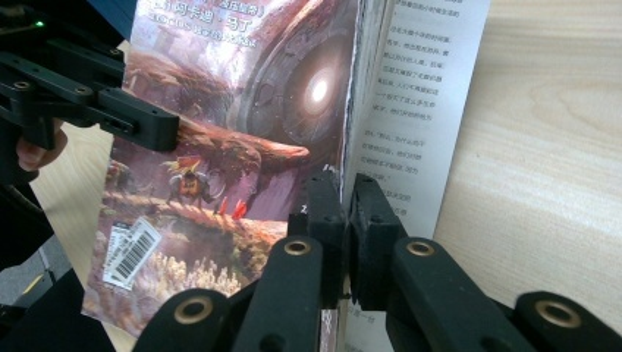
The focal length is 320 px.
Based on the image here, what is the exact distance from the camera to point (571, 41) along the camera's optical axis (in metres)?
0.18

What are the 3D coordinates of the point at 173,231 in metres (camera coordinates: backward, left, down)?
(-0.174, 0.075, 0.030)

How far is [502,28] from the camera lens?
211 millimetres

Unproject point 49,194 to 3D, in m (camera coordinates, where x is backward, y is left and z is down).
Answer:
(-0.344, 0.284, 0.020)

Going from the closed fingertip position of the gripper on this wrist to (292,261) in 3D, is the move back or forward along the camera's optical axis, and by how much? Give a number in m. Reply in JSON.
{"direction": "back", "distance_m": 0.048}

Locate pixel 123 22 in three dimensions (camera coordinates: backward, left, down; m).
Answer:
(-0.374, 0.220, -0.181)

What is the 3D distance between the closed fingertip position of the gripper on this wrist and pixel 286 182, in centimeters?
4.3

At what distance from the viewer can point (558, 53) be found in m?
0.18

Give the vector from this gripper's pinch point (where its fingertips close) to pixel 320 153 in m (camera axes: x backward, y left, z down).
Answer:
(-0.031, 0.004, -0.017)

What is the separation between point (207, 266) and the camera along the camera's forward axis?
16.6cm

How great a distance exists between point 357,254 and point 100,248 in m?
0.17

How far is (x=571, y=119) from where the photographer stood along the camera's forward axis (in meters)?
0.16

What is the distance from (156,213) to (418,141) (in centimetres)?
14.9

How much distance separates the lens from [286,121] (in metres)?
0.16

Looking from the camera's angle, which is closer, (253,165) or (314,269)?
(314,269)

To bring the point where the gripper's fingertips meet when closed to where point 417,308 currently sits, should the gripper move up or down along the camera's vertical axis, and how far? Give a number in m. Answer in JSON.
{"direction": "down", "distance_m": 0.018}

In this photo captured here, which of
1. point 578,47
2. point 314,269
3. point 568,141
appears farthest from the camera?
point 578,47

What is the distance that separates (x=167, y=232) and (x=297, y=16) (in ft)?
0.43

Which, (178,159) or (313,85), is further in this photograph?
(178,159)

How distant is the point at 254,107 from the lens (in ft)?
0.54

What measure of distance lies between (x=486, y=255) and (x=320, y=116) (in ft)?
0.33

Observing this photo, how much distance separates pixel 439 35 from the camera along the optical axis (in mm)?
163

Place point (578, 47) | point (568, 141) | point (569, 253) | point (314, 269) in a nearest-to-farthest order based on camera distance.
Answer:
point (314, 269), point (569, 253), point (568, 141), point (578, 47)

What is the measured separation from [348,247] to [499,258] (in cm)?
9.4

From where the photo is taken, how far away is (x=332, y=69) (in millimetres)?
144

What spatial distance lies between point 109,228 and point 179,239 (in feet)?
0.16

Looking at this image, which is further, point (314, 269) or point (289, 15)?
point (289, 15)
